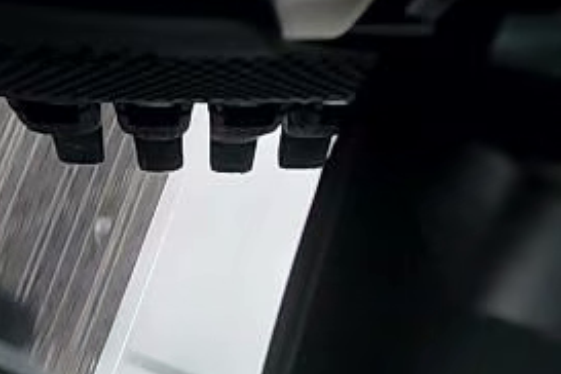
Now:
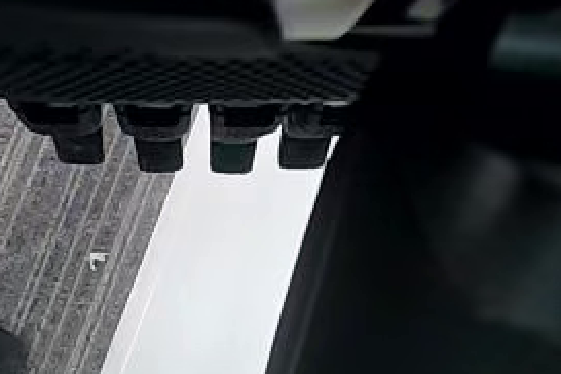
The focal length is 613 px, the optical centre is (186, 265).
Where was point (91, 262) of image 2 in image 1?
[96, 232]
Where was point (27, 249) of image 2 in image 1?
[33, 216]
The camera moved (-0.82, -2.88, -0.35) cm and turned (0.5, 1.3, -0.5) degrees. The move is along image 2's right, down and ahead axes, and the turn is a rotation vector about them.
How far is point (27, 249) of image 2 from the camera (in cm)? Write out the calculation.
Match in image 1: (33, 216)
Lens distortion: small
With the camera's turn undone = (33, 216) rotated by (-0.5, -1.3, 0.5) degrees = (19, 220)
Parallax in y = 220 - 249 = -29 px
Pixels from centre = 220 - 265 = -45 px
Depth = (focal length · move down - pixels from centre · move ahead) / parallax = (613 · (-2.88) - (-45) · (-0.35)) / (-29) = (-1765.44 - 15.75) / (-29) = -1781.19 / (-29) = 61.4 cm
